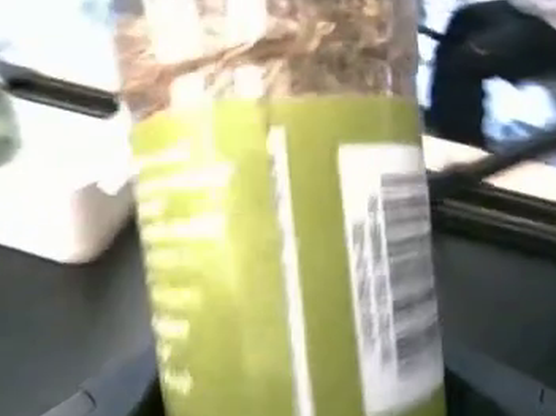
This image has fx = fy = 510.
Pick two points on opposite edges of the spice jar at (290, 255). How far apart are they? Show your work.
True span ≈ 4.2 cm
Edge pixels: (146, 267), (431, 245)
Span in pixels = sqrt((431 - 146)^2 + (267 - 245)^2) = 286 px
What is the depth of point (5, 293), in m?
0.39
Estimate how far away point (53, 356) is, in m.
0.35
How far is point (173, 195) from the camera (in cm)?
7.0
